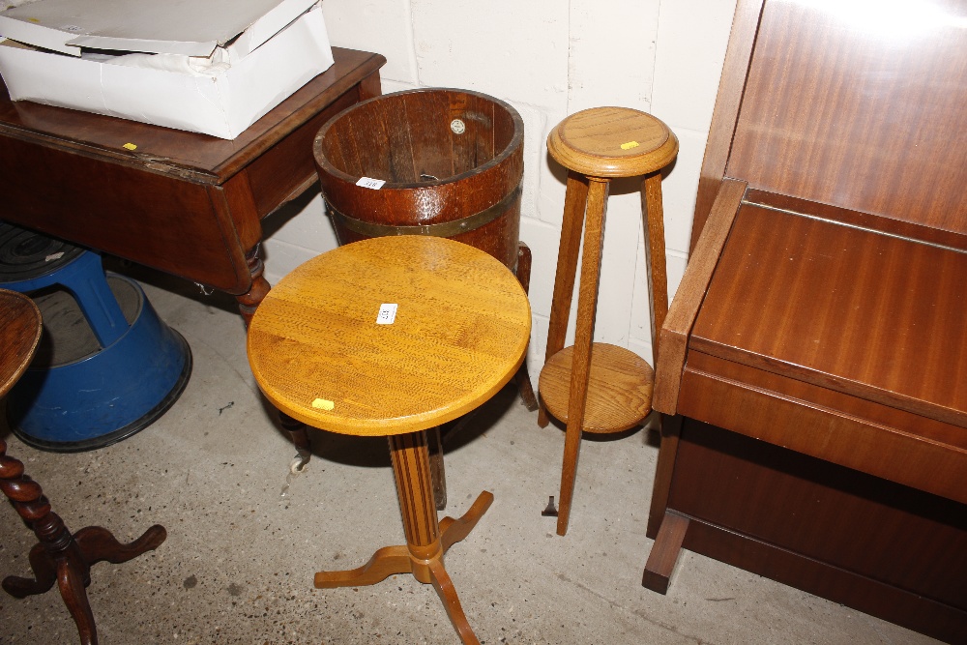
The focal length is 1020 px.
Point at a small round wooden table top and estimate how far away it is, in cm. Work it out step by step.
Position in the image: (400, 354)
Edges: (249, 360), (530, 313)
Apparent size = sqrt((530 - 249)**2 + (360 - 313)**2) = 285 px
Actual size ~ 45.1 cm
Distance = focal length * actual size / apparent size = 1020 * 45.1 / 285 = 161.4 cm
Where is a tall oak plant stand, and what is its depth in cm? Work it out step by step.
Position in the image: (587, 363)
Edges: (564, 534), (616, 107)
Apparent size = sqrt((616 - 564)**2 + (534 - 107)**2) = 430 px
Actual size ~ 81.0 cm
Distance = focal length * actual size / apparent size = 1020 * 81.0 / 430 = 192.1 cm
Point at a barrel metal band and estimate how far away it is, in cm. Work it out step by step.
Position in the image: (427, 228)
Edges: (336, 222), (518, 195)
Apparent size = sqrt((518 - 336)**2 + (222 - 195)**2) = 184 px
Actual size ~ 33.0 cm
Distance = focal length * actual size / apparent size = 1020 * 33.0 / 184 = 182.9 cm
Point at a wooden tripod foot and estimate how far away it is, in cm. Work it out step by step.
Position in the image: (368, 570)
Edges: (315, 586), (409, 557)
Apparent size = sqrt((409 - 315)**2 + (586 - 557)**2) = 98 px
Actual size ~ 19.5 cm
Distance = focal length * actual size / apparent size = 1020 * 19.5 / 98 = 203.0 cm
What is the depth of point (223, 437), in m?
2.433
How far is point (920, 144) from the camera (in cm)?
154.9
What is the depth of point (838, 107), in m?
1.573
